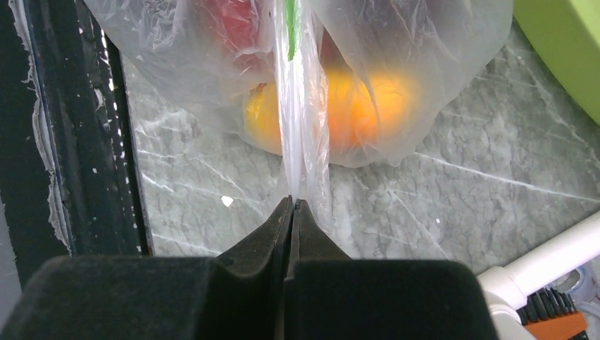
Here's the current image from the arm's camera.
Query: Which would the camera see as farther away: the point at <62, 183> or the point at <500, 298>?
Options: the point at <500, 298> | the point at <62, 183>
Result: the point at <62, 183>
Query: For this image, determine the depth of the point at <569, 95>.
Options: 93.4 cm | 12.9 cm | 48.2 cm | 24.9 cm
Result: 24.9 cm
Query: Please tell me the depth of the point at <97, 173> as seen from the camera.
Options: 17.6 cm | 26.6 cm
Result: 26.6 cm
Query: Find the depth of the point at <547, 275>.
Options: 16.3 cm | 34.2 cm | 23.6 cm
Result: 23.6 cm
Query: If I drew a straight line from the point at <62, 183> to the point at <15, 159>, how long would it be?
Options: 2.9 cm | 4.4 cm | 2.0 cm
Result: 4.4 cm
Query: How far is it from the point at <520, 65> over to the point at <547, 275>?
Options: 33.6 cm | 8.4 cm | 67.4 cm | 16.8 cm
Result: 16.8 cm
Query: Is the point at <15, 159> nearer than 18 cm to the camera or not?
Options: No | Yes
Result: No
Query: For this image, determine the depth of the point at <520, 65>.
Options: 14.2 cm | 24.8 cm | 76.3 cm | 43.5 cm
Result: 24.8 cm
